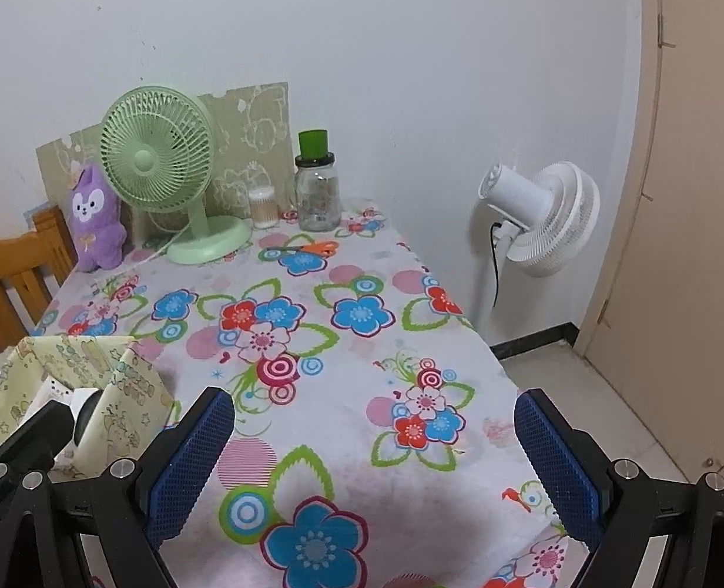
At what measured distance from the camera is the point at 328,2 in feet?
1.792

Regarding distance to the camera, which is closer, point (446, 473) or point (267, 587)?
point (267, 587)

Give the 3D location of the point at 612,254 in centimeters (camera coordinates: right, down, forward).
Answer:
(89.6, -14.1, 107.1)

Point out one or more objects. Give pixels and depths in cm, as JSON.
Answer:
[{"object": "white fan", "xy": [547, 218], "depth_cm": 71.3}, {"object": "box", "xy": [130, 389], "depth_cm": 27.2}]

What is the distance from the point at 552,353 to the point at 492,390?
3.995ft

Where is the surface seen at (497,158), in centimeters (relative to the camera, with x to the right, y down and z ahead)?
(34.7, -35.0, 84.2)

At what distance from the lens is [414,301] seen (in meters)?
0.489

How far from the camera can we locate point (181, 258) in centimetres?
61.0

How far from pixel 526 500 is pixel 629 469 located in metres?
0.245

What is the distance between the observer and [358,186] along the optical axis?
80.1 centimetres

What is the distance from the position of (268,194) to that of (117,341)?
1.505 ft

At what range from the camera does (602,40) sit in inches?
26.73

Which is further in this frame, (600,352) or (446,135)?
(600,352)

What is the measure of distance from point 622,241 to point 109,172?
1.432 meters

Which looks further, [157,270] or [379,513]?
[157,270]

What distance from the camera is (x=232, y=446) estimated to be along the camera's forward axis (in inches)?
12.21

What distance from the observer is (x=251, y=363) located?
403 mm

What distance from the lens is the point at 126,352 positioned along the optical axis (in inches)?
11.08
